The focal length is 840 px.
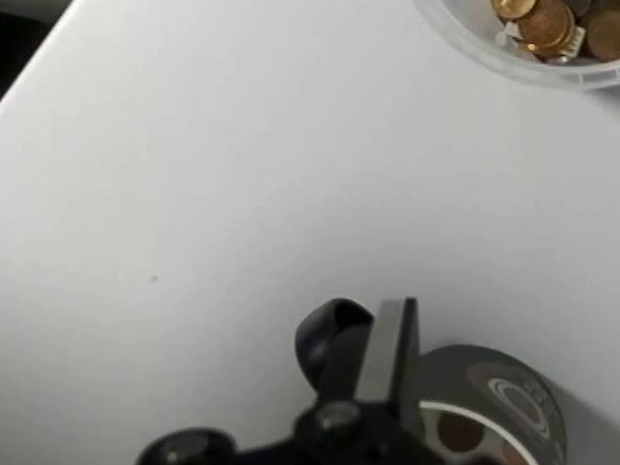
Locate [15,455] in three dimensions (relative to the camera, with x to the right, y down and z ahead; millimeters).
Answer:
(-137, 107, 440)

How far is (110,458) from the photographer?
1.388 ft

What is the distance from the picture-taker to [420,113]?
14.16 inches

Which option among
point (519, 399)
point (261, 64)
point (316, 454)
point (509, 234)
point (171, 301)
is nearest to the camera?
point (316, 454)

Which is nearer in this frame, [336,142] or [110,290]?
[336,142]

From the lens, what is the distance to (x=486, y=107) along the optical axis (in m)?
0.350

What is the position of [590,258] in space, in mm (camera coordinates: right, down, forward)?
(119, 11, 341)

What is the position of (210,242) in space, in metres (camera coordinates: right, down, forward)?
(-0.043, 0.005, 0.397)

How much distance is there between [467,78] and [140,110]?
0.496ft

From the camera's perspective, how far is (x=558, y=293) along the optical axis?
0.347 meters

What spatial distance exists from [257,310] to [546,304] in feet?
0.429

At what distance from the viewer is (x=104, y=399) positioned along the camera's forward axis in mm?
421

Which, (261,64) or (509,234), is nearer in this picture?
(509,234)

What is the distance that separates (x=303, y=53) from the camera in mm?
374

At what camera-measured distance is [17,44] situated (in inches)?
46.25

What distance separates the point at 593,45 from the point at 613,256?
8.9 centimetres

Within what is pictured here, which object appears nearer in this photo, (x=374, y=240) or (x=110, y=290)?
(x=374, y=240)

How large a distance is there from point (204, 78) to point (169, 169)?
0.044 meters

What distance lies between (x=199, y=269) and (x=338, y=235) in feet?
0.221

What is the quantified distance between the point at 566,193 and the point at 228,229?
0.153 m

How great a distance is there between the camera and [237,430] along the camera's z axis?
0.401m

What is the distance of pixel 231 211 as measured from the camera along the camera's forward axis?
39.2cm

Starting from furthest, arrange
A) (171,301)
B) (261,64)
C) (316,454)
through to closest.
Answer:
1. (171,301)
2. (261,64)
3. (316,454)
